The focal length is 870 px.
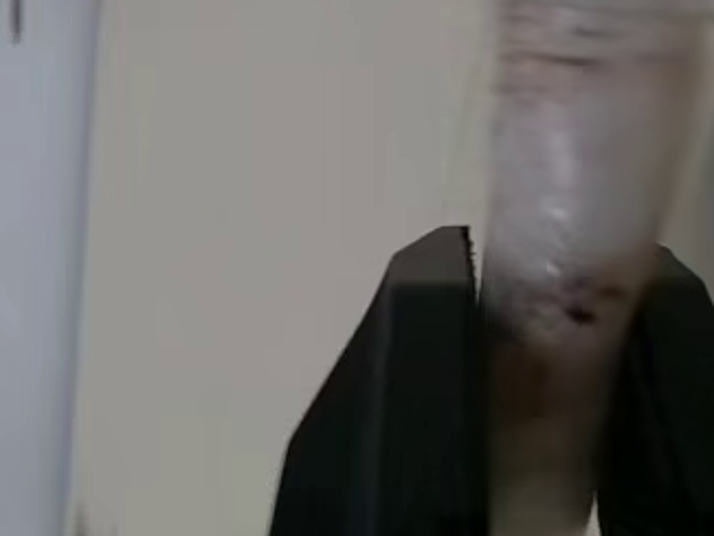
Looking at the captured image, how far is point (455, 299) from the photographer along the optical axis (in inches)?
2.84

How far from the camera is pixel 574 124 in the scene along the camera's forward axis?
0.206 ft

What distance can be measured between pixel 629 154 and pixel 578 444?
2.6cm

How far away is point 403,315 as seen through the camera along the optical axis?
0.07 m

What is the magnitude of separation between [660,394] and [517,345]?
0.01 metres

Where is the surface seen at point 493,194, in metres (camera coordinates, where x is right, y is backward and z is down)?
(0.011, -0.070, -0.006)

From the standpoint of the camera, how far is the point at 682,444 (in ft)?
0.20

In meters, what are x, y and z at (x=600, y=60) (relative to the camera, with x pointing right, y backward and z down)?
(0.018, -0.060, -0.015)

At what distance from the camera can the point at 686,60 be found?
61mm

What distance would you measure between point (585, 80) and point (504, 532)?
0.04m

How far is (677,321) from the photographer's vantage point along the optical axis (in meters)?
0.07

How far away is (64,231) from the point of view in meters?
0.61

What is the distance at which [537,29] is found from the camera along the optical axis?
0.198 feet

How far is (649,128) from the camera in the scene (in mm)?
62

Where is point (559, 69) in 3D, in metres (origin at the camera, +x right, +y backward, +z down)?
(0.015, -0.061, -0.014)
